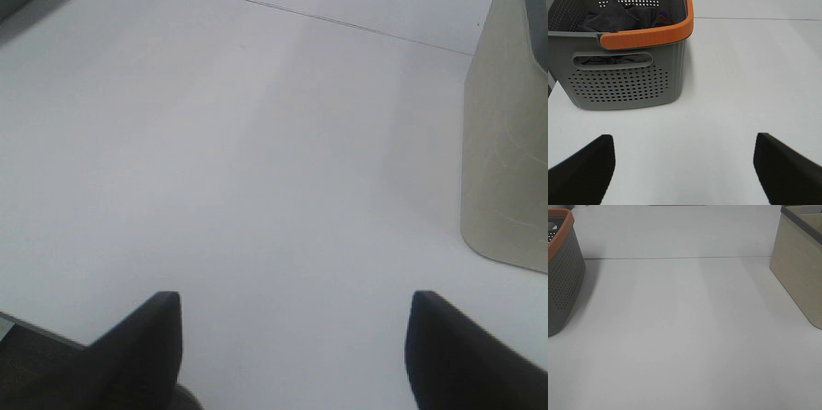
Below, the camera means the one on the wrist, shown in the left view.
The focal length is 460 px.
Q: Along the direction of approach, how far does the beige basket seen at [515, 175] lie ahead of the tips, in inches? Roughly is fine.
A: 9 inches.
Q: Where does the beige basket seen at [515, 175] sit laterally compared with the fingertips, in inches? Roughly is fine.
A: 7 inches right.
